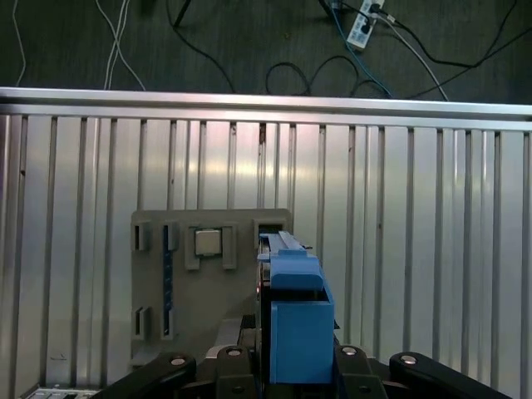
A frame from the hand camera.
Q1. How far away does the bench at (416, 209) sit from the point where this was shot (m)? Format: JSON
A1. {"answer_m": 0.441}

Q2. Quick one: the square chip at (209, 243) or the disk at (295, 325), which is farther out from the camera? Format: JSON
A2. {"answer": "square chip"}

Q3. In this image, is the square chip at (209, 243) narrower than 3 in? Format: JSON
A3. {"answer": true}

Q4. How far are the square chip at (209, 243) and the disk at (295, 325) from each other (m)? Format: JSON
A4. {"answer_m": 0.319}

